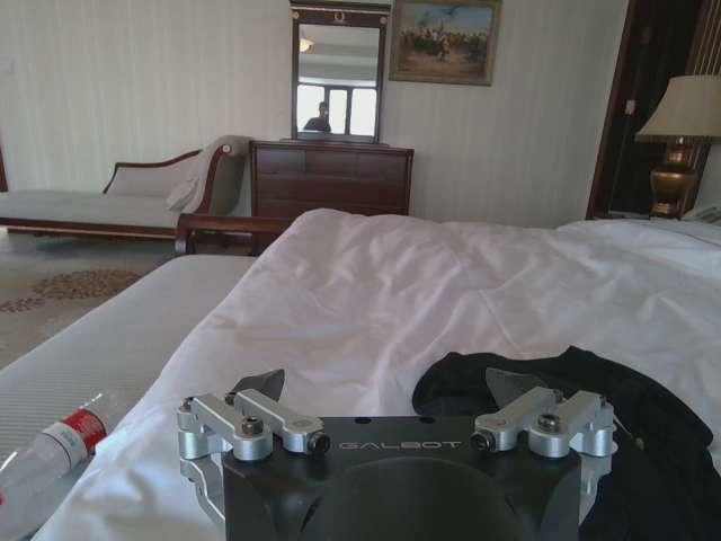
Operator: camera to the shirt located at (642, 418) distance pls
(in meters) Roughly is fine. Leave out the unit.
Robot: 0.5
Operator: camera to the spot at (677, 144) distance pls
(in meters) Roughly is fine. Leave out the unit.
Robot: 2.4
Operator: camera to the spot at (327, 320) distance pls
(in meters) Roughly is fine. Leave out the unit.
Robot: 0.7
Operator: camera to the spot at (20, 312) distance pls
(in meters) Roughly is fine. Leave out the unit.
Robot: 2.2
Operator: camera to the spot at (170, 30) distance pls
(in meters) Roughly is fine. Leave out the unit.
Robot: 3.3
